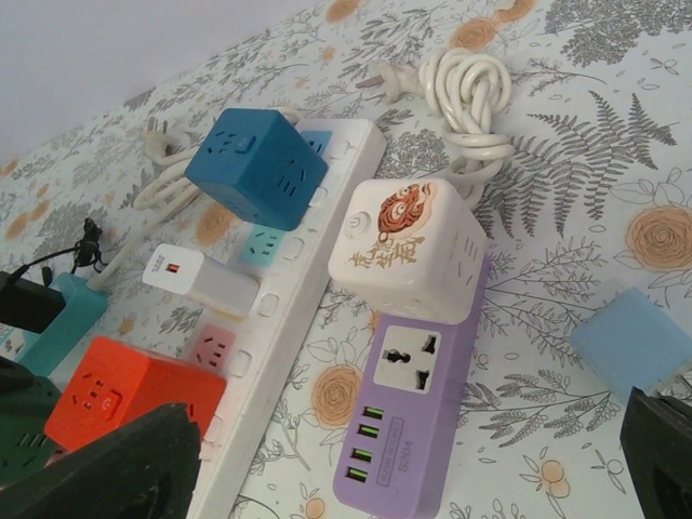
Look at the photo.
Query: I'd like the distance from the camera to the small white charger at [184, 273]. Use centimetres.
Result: 28.2 cm
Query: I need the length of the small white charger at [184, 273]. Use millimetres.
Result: 69 mm
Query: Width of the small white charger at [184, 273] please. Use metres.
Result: 0.027 m
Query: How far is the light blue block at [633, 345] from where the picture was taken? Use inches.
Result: 8.4 in
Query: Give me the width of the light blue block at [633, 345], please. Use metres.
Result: 0.041 m
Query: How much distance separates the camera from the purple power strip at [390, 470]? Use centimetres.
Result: 22.9 cm
